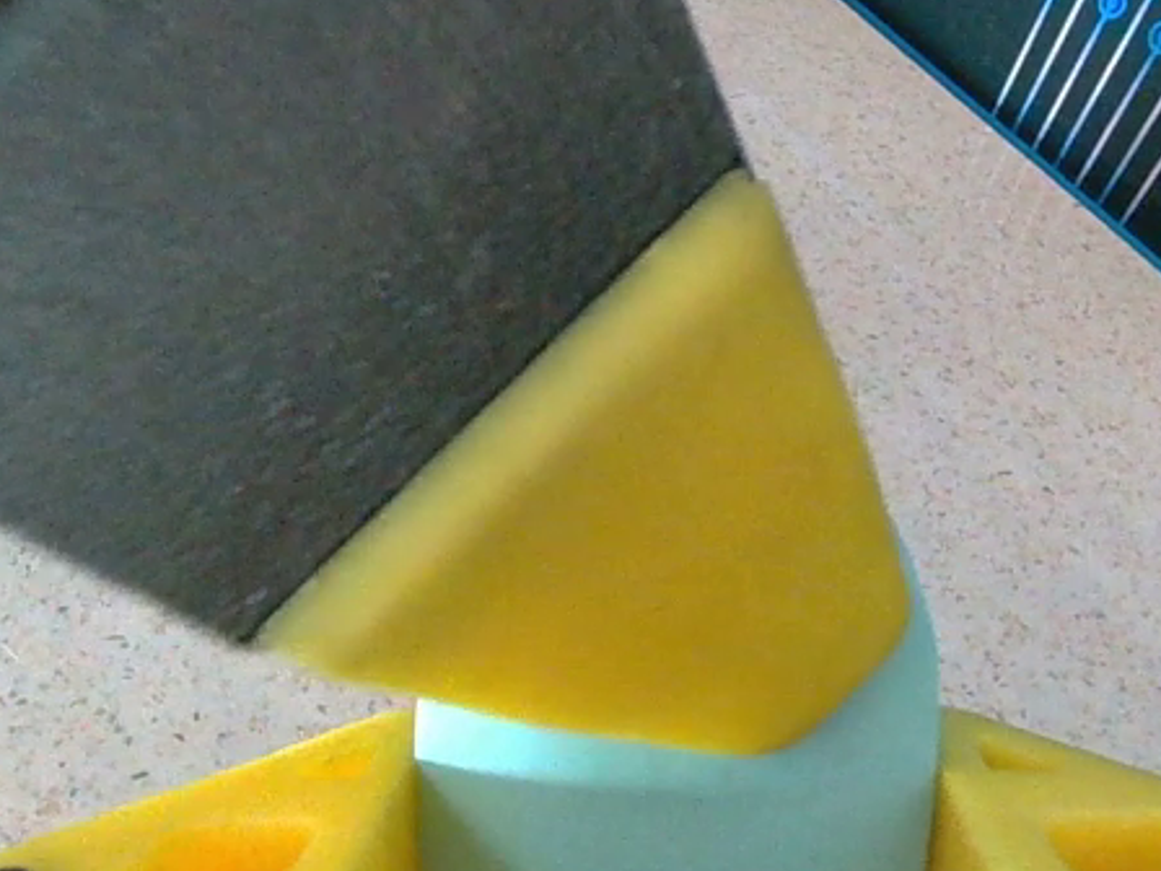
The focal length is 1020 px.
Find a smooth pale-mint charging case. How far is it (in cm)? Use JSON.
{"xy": [677, 846], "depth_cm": 7.4}
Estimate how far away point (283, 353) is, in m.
0.052
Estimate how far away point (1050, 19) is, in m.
0.586
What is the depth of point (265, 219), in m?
0.049
